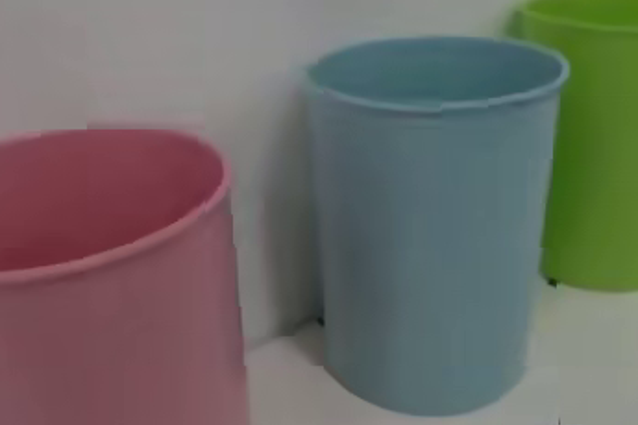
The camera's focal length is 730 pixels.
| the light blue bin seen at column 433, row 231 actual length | 269 millimetres |
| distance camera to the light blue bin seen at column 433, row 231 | 429 millimetres |
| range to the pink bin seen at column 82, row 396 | 290 millimetres |
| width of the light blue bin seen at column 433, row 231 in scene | 145 millimetres |
